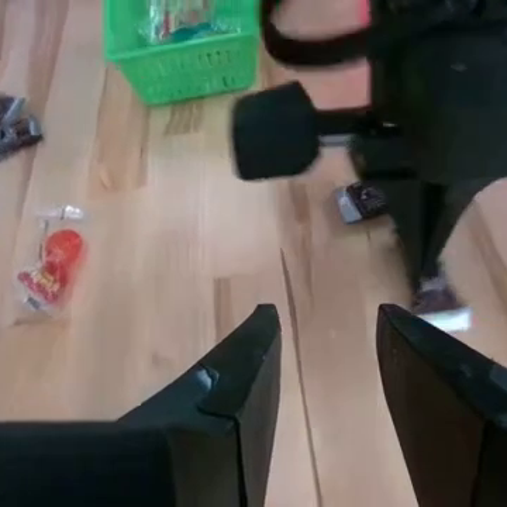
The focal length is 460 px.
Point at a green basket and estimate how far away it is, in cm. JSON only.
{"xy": [206, 65], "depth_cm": 33.5}
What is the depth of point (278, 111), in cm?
19.4
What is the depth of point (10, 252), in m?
0.298
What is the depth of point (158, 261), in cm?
28.8
